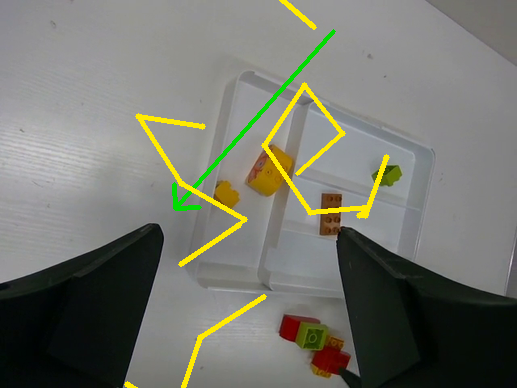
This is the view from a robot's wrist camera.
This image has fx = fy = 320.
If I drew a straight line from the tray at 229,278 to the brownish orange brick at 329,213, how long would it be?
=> 0.178 m
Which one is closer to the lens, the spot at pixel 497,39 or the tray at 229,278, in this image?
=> The tray at 229,278
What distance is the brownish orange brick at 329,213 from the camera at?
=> 0.480 m
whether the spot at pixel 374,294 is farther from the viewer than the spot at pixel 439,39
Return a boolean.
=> False
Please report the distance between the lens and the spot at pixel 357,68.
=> 0.501 m
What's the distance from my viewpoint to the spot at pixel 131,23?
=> 0.358 m
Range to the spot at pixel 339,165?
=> 0.494 m
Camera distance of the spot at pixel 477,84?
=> 0.633 m
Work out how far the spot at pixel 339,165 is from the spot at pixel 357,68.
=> 0.159 m
